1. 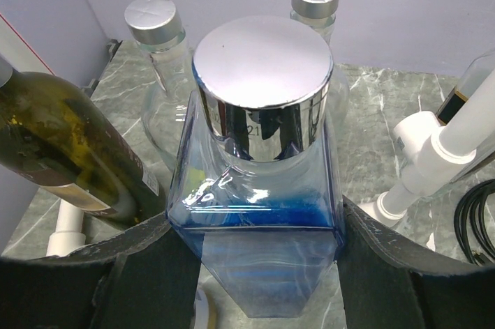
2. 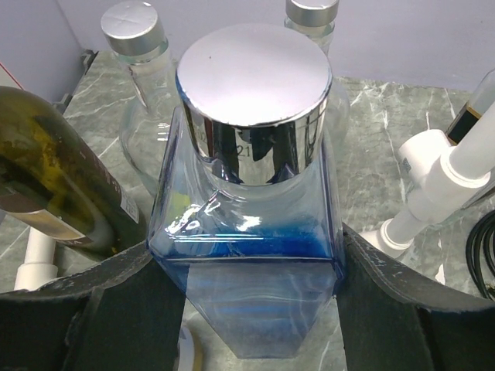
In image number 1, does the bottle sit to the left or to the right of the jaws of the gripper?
left

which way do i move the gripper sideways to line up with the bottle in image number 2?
left

